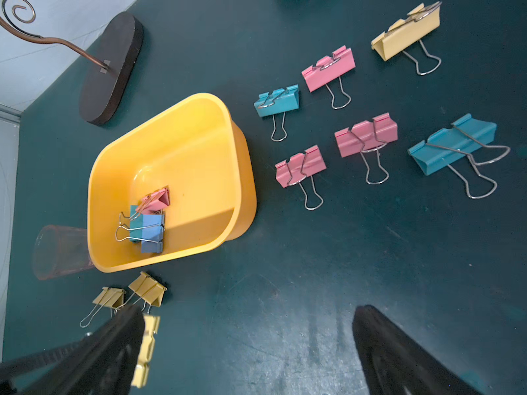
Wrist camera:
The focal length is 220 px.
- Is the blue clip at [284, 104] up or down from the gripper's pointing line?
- up
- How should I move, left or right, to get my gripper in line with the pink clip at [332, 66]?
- right
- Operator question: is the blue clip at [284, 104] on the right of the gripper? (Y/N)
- Y
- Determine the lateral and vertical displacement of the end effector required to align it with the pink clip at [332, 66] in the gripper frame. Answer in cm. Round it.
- right: 10 cm; up: 9 cm
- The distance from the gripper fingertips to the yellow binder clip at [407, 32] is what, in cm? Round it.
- about 28 cm
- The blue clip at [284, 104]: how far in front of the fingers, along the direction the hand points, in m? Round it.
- about 0.22 m
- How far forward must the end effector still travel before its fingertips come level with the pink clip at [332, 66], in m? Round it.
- about 0.21 m
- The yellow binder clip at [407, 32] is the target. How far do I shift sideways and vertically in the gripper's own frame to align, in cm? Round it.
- right: 16 cm; up: 12 cm
